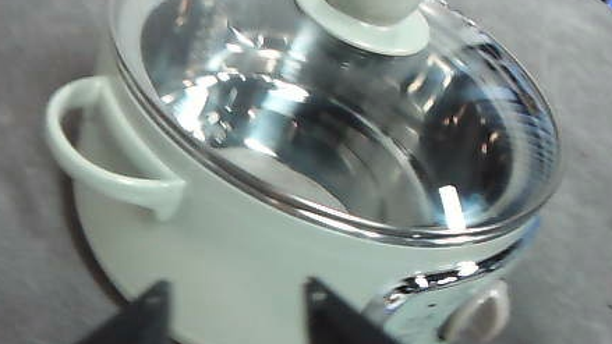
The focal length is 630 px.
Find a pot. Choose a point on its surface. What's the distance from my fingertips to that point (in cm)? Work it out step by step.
Where the fingertips would meet: at (237, 299), depth ~ 13.3 cm
Pot: at (297, 119), depth ~ 45.4 cm
Ahead = object depth - fingertip depth = 45.4 - 13.3 = 32.1 cm
Right of the fingertips ~ 4.3 cm
Down from the fingertips ~ -6.5 cm
Total distance = sqrt(ahead**2 + right**2 + down**2) = sqrt(32.1**2 + 4.3**2 + (-6.5)**2) = 33.0 cm
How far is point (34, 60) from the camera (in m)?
0.47
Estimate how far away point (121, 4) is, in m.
0.30
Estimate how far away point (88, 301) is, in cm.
34.7
